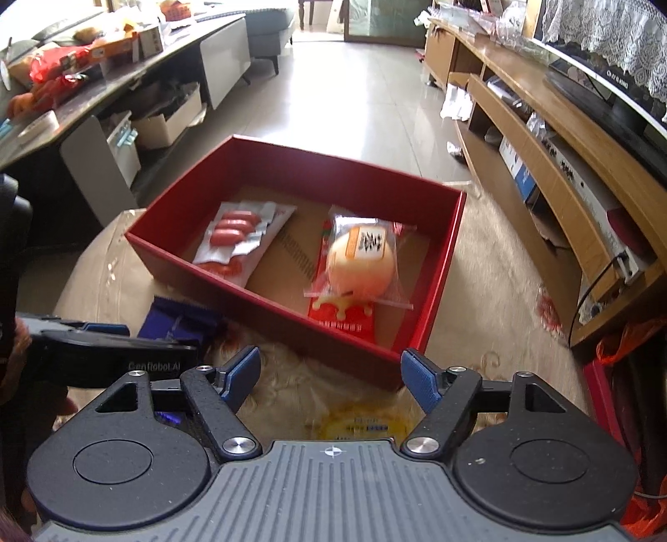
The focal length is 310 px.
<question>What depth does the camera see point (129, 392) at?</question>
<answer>I'd say 7.2 cm.</answer>
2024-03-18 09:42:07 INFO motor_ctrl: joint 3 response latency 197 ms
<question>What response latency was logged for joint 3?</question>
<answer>The logged response latency for joint 3 was 197 ms.</answer>
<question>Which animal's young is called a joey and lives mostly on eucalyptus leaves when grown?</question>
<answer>The koala</answer>
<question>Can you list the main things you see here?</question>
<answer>Red box, sausage pack, wrapped bun, red packet, gripper, wooden TV bench, table</answer>
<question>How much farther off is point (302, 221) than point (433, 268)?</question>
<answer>About 5.6 cm.</answer>
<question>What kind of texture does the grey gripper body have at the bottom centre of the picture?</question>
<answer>Parallel raised ridges</answer>
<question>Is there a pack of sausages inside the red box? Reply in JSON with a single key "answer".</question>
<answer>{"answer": "yes"}</answer>
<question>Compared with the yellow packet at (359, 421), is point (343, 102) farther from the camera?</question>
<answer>Yes.</answer>
